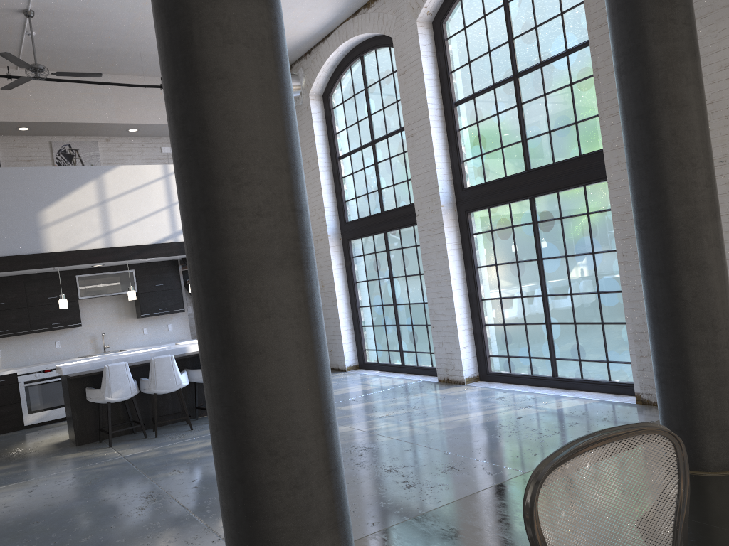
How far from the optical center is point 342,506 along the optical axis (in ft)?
8.39

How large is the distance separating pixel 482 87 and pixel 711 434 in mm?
5037

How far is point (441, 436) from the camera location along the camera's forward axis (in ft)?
19.1

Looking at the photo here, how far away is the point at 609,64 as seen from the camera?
5.87 meters

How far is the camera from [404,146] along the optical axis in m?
9.16

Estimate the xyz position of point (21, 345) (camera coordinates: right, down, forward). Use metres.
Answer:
(-5.34, 0.99, 9.84)

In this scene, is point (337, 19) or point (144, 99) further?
point (144, 99)

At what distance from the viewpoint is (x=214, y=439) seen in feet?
8.21

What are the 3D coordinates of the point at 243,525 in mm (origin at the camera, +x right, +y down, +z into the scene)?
(-464, 932, 2425)

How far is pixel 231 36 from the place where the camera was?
2386 millimetres

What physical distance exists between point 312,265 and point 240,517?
3.35 feet

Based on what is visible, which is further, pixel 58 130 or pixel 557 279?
pixel 58 130

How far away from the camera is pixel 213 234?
7.87 feet

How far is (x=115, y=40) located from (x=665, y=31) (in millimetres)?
7754

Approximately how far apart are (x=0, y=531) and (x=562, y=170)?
613 cm

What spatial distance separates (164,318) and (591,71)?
7.91 m

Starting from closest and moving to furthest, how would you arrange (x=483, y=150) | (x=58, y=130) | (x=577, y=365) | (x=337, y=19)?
(x=577, y=365) < (x=483, y=150) < (x=337, y=19) < (x=58, y=130)

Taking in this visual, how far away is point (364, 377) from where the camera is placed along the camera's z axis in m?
9.86

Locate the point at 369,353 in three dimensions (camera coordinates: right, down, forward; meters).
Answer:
(0.09, 1.20, 10.62)

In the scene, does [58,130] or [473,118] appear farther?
[58,130]

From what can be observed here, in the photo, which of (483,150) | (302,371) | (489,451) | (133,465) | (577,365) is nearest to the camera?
(302,371)

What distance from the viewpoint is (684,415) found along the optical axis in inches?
163

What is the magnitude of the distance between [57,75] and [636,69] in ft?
23.1
